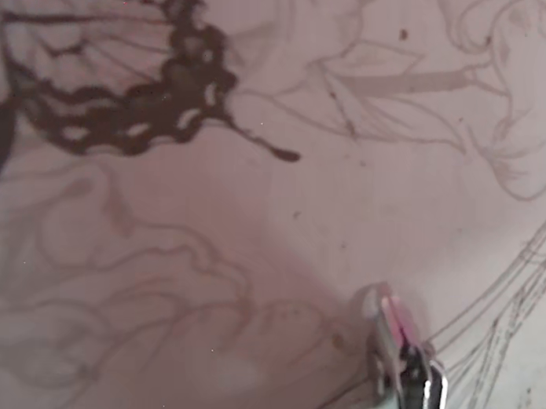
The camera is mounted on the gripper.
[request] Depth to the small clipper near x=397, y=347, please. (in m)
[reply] 0.101 m
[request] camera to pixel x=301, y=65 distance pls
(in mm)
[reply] 88 mm
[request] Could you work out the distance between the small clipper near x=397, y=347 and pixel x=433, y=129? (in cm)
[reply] 3.9 cm
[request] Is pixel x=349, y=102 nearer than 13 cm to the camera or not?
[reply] Yes
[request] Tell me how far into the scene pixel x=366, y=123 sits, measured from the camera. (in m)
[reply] 0.093 m
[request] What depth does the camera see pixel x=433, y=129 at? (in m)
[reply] 0.096 m
